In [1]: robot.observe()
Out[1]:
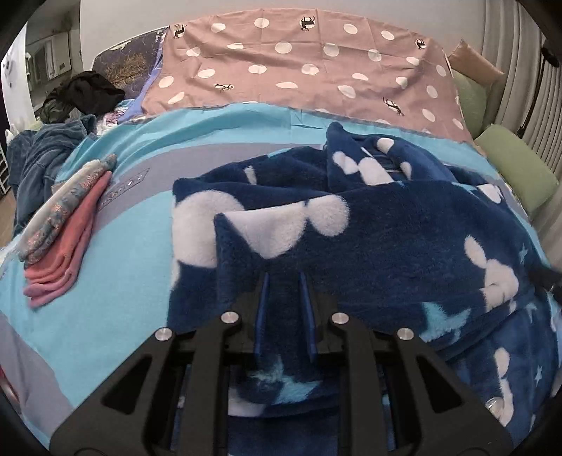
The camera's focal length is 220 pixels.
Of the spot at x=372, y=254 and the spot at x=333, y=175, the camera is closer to the spot at x=372, y=254.
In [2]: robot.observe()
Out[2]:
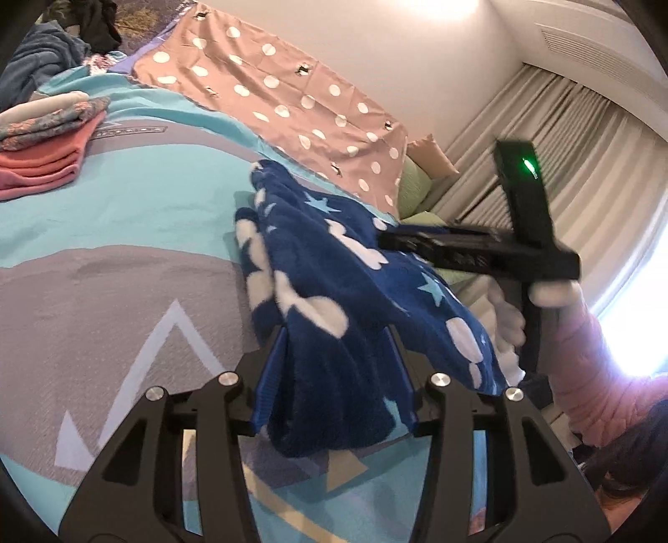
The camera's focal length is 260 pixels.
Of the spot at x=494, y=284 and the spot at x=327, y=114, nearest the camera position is the spot at x=494, y=284.
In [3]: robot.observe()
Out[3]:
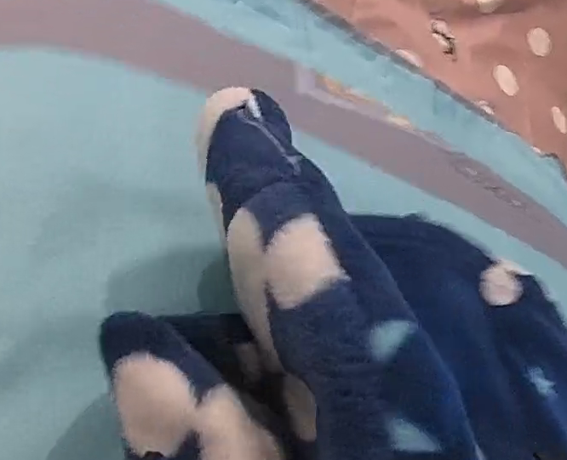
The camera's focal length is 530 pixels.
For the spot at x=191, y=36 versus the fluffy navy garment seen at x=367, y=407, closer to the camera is the fluffy navy garment seen at x=367, y=407.
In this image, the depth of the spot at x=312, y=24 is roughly 68 cm.
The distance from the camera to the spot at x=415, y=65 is 79 cm.
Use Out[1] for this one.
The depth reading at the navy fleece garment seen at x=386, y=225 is 13 cm.
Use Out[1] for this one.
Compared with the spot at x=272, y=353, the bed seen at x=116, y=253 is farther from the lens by 10 cm.
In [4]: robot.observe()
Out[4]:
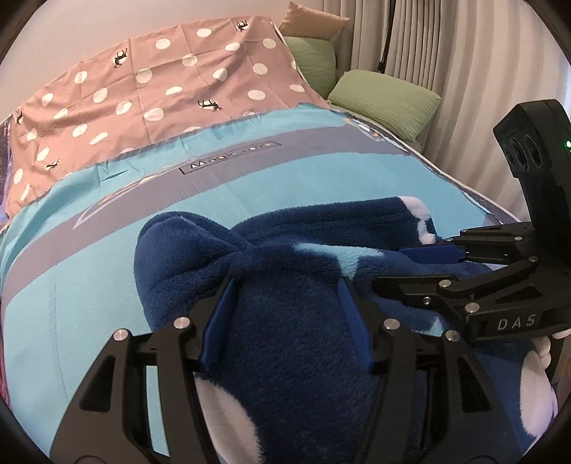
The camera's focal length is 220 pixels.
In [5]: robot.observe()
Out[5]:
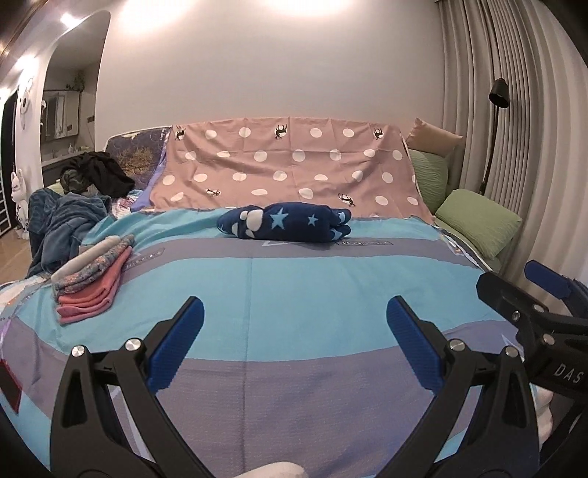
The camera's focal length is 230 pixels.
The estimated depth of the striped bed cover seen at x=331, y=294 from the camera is 37 cm.
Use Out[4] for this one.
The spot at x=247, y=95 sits 73 cm from the camera.
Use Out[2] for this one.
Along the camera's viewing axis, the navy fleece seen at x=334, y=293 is 18 cm out.
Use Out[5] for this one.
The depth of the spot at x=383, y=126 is 126 cm.
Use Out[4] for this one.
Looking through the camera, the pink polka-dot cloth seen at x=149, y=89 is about 61 cm away.
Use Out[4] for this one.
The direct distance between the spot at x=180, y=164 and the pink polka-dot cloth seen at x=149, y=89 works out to 63 cm.
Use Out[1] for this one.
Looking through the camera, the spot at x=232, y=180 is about 19 cm away.
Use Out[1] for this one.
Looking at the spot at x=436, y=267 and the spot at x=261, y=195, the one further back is the spot at x=261, y=195.
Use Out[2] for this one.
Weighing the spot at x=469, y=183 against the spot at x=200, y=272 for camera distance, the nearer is the spot at x=200, y=272.
